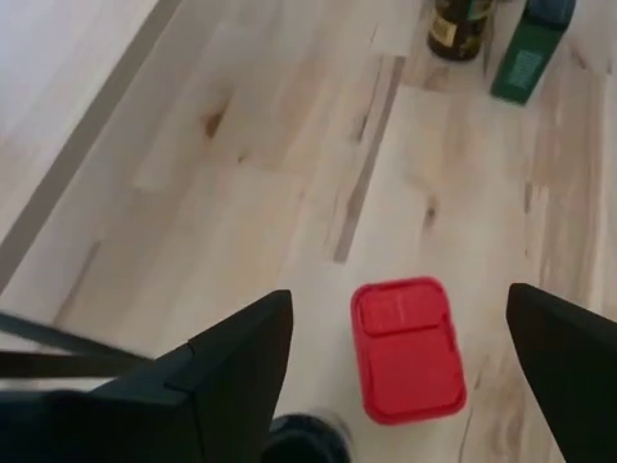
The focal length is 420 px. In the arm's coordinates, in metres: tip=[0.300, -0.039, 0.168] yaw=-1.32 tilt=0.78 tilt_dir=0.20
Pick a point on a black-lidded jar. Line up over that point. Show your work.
Black-lidded jar: pixel (460, 49)
Where the gripper would land: (376, 359)
Error right in the image ≈ 0.079 m
Error up in the image ≈ 0.260 m
Image right, in the arm's axes = (cos(yaw), sin(yaw)) = (cos(-1.32), sin(-1.32)) = (0.248, -0.969)
Image up, in the arm's axes = (-sin(yaw), cos(yaw)) = (0.969, 0.248)
Move = error right × image right + error up × image up = 0.079 × (0.248, -0.969) + 0.260 × (0.969, 0.248) = (0.272, -0.012) m
Goal = tip + move = (0.300, -0.039) + (0.272, -0.012) = (0.572, -0.051) m
Distance to move = √(0.272² + (-0.012)²) = 0.272 m
Lined up already (within 0.02 m)? 0.272 ≥ 0.02, so no
